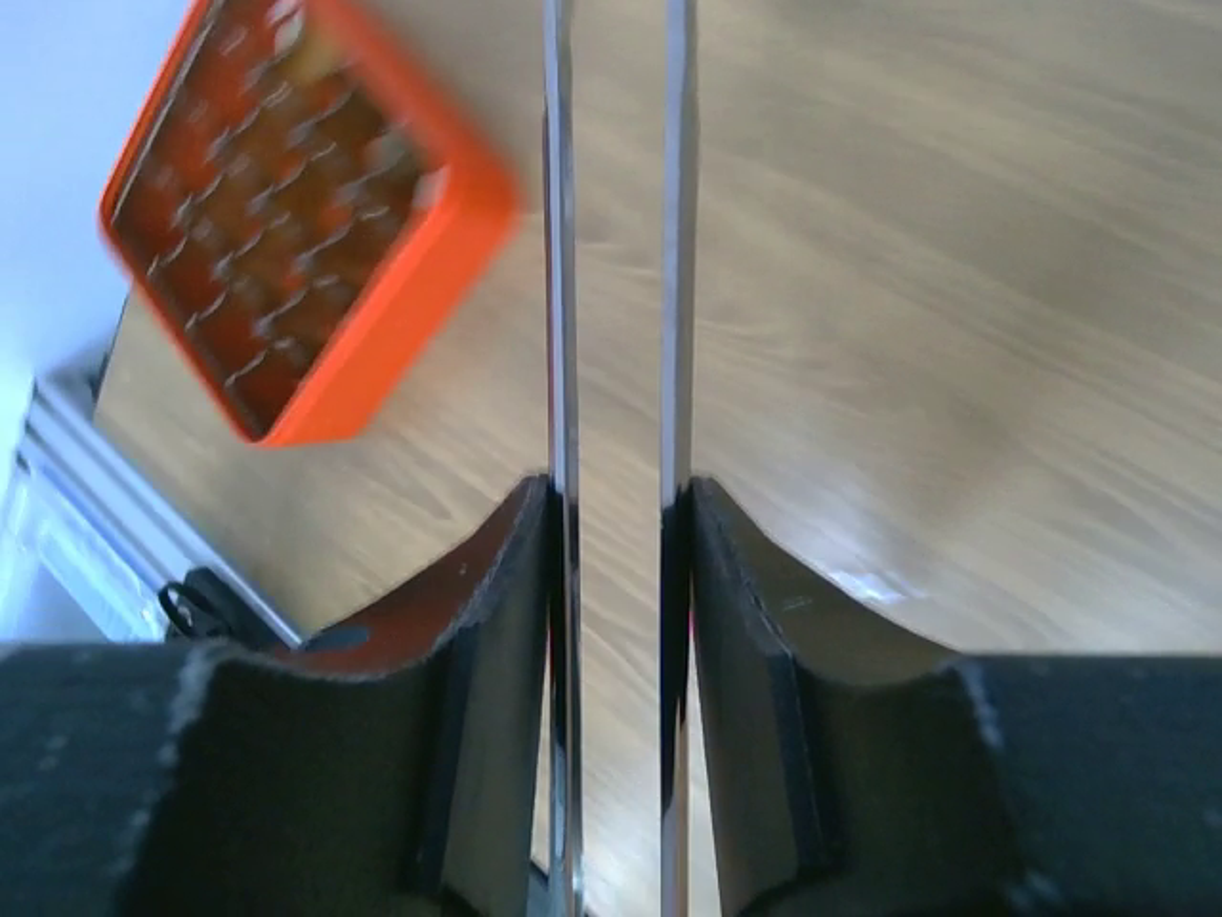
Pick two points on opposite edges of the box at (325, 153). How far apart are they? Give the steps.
True size: about 21.0 cm
Endpoints: (178, 348), (406, 48)
Size in the image = sqrt((406 - 178)^2 + (348 - 48)^2) = 377 px
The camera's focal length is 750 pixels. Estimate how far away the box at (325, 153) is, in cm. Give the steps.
Distance from the camera = focal length * true size / size in the image = 750 * 21.0 / 377 = 41.8 cm
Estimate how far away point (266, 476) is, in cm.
45.7
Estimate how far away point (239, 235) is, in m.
0.409
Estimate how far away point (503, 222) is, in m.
0.366
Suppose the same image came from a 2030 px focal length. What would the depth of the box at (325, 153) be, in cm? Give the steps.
Distance from the camera = focal length * true size / size in the image = 2030 * 21.0 / 377 = 113.1 cm
